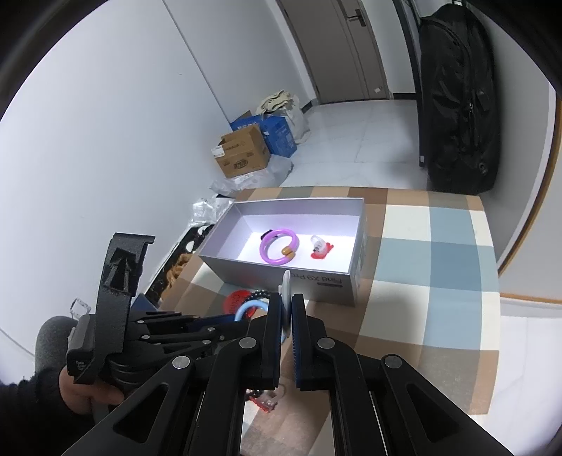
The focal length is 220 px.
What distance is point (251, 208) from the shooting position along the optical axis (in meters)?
0.299

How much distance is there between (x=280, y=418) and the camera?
0.154 meters

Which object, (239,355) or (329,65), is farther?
(329,65)

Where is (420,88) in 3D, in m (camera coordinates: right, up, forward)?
(0.564, 0.654, 0.603)

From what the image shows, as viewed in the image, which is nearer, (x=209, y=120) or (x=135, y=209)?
(x=135, y=209)

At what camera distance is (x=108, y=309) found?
0.327ft

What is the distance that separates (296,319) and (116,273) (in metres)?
0.114

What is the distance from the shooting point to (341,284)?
181mm

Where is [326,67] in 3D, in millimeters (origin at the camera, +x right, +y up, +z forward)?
(437, 1958, 1789)

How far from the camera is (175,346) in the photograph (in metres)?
0.136

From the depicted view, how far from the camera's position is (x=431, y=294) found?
7.17 inches

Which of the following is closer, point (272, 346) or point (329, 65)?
point (272, 346)

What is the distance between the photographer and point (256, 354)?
7.3 cm

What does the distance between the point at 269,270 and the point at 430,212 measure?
8.92 inches

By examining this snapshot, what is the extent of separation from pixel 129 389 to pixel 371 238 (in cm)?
29.3

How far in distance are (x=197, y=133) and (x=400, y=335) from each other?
1318 millimetres

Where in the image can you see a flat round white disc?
(286,281)

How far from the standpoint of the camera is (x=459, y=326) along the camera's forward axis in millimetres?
147
